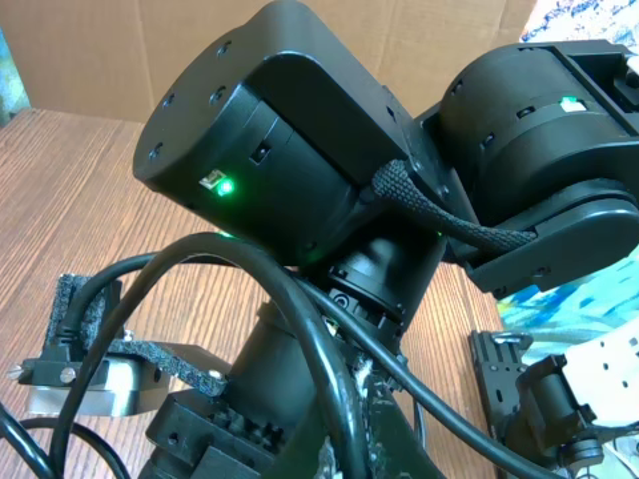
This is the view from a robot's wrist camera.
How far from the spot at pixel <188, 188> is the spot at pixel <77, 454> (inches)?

16.9

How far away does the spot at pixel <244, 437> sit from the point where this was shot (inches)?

5.7

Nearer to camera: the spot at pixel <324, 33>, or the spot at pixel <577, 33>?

spot at pixel <324, 33>

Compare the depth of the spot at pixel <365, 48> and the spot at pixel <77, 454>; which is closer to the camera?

spot at pixel <77, 454>

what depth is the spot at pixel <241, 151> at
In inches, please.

4.7

